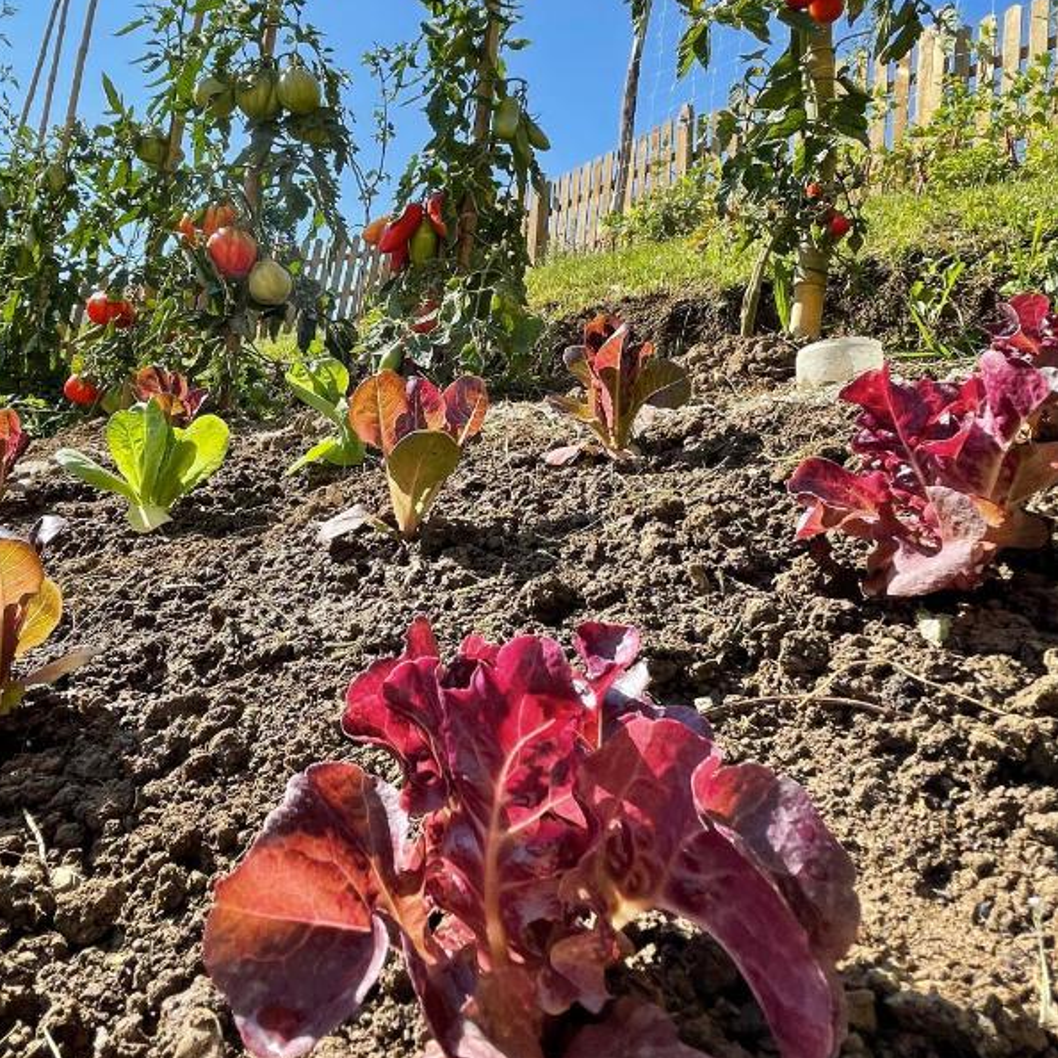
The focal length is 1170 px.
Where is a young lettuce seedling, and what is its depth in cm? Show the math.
Pixel: (152, 460)
Opposite edges: (75, 478), (228, 440)
Size in the image = sqrt((228 - 75)**2 + (478 - 440)**2) = 158 px
Actual size ~ 12.8 cm
Depth = focal length * actual size / size in the image = 1170 * 12.8 / 158 = 94.8 cm
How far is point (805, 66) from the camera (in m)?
1.26
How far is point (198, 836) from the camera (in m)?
0.55
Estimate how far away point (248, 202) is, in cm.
142.7
